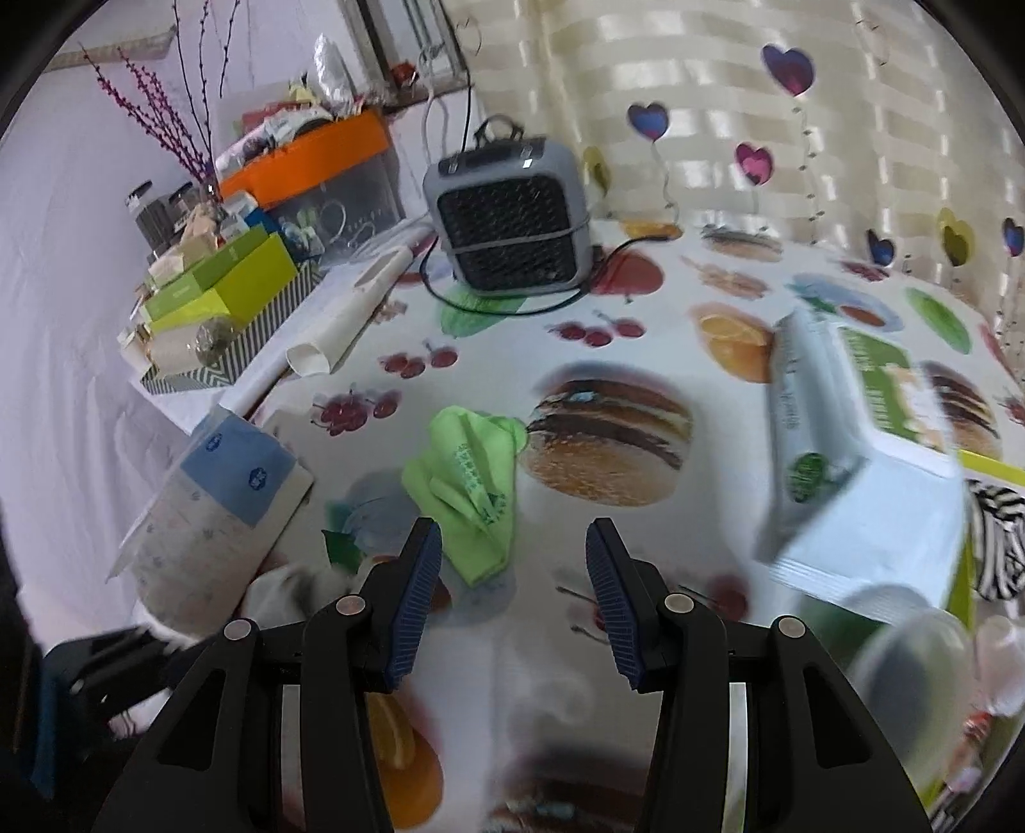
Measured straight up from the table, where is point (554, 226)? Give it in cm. 6.7
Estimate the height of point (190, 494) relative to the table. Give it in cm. 6.6
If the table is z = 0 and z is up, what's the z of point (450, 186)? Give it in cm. 11.4
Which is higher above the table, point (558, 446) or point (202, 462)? point (202, 462)
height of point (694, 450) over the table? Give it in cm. 0.0
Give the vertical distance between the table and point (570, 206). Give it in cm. 8.1
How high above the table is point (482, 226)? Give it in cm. 7.6
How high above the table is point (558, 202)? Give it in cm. 8.6
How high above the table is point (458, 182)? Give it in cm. 11.6
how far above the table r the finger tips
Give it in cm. 5.5
